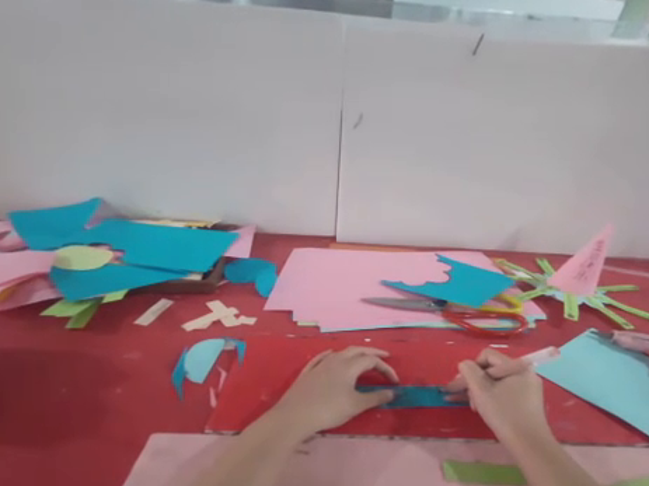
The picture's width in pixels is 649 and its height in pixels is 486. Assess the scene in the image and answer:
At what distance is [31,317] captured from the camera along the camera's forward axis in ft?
1.754

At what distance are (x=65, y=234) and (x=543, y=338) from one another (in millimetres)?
687

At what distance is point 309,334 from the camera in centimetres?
50.7

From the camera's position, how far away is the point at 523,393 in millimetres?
339

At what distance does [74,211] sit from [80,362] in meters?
0.382

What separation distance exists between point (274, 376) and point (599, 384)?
1.111 ft

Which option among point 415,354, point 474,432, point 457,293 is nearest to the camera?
point 474,432

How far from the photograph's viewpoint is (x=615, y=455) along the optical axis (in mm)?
338

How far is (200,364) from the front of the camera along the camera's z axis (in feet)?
1.492

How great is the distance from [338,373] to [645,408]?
31.2 centimetres

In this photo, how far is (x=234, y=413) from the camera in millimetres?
391

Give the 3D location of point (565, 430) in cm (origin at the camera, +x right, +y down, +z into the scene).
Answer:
(22.3, 23.0, 36.7)

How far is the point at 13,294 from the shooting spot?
1.818ft

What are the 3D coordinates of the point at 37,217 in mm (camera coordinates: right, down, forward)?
(-417, -47, 704)

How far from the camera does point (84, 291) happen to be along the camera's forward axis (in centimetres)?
56.0

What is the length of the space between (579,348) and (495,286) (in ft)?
0.542

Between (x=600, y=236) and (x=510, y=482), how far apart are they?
1.423ft

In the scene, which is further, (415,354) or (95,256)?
(95,256)

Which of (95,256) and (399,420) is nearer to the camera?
(399,420)

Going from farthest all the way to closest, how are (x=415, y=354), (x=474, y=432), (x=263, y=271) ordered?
(x=263, y=271), (x=415, y=354), (x=474, y=432)

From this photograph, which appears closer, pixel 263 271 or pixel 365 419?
pixel 365 419

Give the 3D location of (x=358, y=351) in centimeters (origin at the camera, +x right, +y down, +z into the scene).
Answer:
(3.3, 14.1, 42.2)

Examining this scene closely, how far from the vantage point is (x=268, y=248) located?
0.728 metres
